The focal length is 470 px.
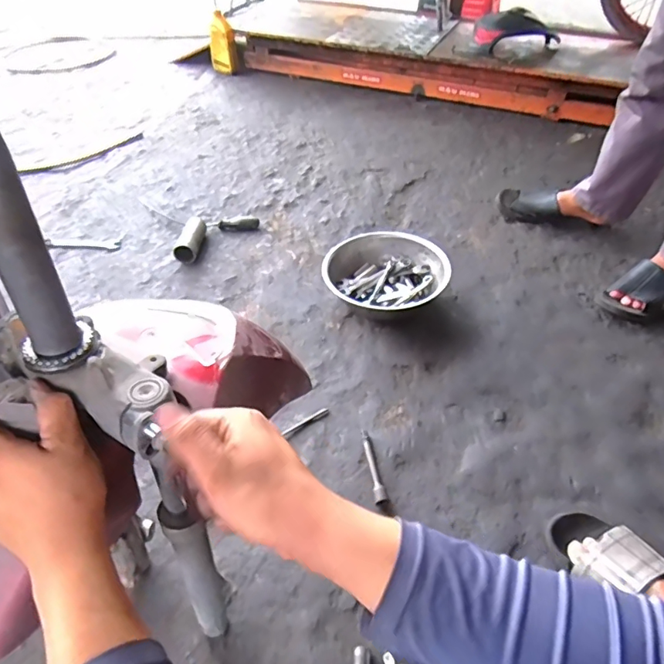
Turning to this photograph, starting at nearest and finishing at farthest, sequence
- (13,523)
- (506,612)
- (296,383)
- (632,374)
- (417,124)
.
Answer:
1. (506,612)
2. (13,523)
3. (296,383)
4. (632,374)
5. (417,124)

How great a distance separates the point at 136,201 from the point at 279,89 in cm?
86.3

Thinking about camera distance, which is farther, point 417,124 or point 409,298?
point 417,124

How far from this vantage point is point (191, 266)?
1.147 metres

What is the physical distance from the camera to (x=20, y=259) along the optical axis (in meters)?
0.300

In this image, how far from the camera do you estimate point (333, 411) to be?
866mm

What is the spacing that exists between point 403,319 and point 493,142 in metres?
0.910

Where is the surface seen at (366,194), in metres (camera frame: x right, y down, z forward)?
(0.099, -0.394, 1.364)

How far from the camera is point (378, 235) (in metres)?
1.093

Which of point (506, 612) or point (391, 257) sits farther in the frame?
point (391, 257)

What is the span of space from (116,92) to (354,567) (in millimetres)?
2139

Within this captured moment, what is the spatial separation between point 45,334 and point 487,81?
1.768m

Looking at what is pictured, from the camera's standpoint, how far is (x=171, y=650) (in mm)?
610

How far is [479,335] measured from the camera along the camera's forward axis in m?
0.971

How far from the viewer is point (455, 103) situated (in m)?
1.784

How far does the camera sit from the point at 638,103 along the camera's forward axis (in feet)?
3.081

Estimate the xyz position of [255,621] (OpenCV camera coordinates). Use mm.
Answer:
(-104, 392, 642)

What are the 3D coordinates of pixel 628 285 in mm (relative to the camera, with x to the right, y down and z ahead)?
(638, -100, 1019)

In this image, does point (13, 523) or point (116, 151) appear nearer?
point (13, 523)

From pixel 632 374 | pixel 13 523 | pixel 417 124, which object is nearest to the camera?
pixel 13 523

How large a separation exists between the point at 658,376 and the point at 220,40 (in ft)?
6.343

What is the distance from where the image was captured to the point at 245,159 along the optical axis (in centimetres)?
152.5

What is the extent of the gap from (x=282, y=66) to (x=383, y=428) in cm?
173.9
